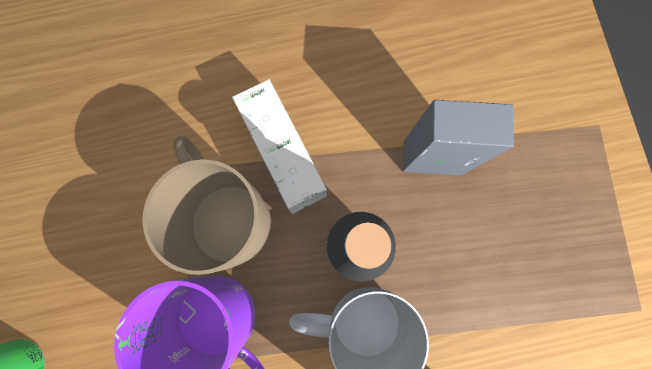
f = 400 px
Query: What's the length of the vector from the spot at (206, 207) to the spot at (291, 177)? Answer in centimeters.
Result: 11.1
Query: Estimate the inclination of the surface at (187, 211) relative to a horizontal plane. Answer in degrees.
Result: 87
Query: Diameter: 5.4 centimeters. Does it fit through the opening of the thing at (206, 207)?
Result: Yep.
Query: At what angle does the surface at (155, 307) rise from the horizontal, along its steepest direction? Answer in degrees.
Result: 88
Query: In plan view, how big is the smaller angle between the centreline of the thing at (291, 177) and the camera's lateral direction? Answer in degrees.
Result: 63
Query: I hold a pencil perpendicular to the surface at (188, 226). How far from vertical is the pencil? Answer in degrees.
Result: 86
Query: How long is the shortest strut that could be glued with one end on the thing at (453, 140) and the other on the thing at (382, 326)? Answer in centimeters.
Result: 12.5
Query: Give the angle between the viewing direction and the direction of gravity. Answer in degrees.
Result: 9
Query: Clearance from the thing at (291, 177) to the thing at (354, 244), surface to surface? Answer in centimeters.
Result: 3.4
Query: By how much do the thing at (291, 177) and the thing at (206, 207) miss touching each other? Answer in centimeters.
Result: 1.8
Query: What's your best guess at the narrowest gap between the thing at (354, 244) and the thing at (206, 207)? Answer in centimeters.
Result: 5.8
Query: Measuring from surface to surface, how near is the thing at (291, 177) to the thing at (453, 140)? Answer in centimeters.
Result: 8.9
